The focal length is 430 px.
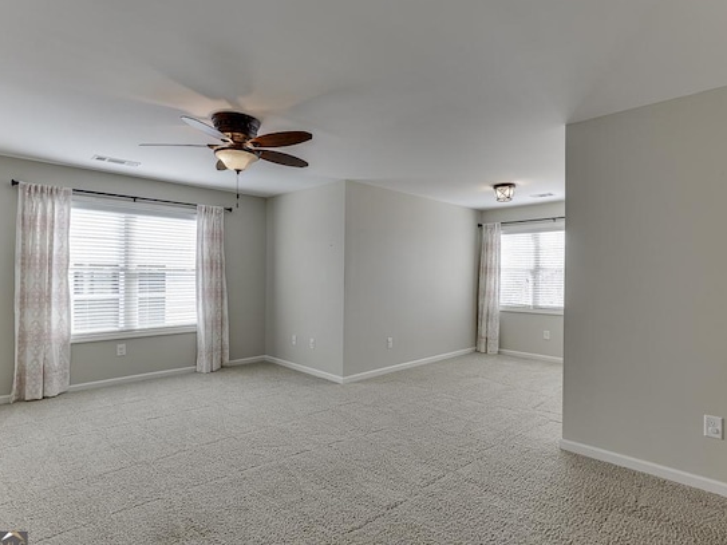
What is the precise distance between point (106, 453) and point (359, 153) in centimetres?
317

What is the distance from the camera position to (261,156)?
129 inches

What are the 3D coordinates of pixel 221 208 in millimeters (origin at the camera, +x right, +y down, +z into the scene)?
(-1914, -871, 5811)

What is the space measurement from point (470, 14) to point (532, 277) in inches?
218

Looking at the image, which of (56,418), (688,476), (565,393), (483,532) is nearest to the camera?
(483,532)

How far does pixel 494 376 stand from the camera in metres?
5.43

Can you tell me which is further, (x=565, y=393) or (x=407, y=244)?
(x=407, y=244)

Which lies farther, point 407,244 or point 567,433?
point 407,244

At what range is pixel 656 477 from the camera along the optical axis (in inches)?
107

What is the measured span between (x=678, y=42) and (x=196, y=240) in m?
5.25

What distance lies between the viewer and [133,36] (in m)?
2.07

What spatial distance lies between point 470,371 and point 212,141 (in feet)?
13.8

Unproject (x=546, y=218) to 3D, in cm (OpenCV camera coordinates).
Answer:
(282, -82, 650)

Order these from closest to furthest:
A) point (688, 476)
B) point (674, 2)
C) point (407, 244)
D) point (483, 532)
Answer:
point (674, 2) → point (483, 532) → point (688, 476) → point (407, 244)

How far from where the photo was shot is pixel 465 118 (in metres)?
3.06

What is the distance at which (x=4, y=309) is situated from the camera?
4.31 metres

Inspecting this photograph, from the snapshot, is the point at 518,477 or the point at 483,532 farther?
the point at 518,477

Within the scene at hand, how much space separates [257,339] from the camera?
6.30 meters

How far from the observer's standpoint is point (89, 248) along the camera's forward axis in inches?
192

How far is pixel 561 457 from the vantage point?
3037mm

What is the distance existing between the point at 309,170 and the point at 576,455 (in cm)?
364

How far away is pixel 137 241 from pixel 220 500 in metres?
3.74

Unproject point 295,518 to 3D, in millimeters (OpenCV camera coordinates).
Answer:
(-367, 1330, 2310)
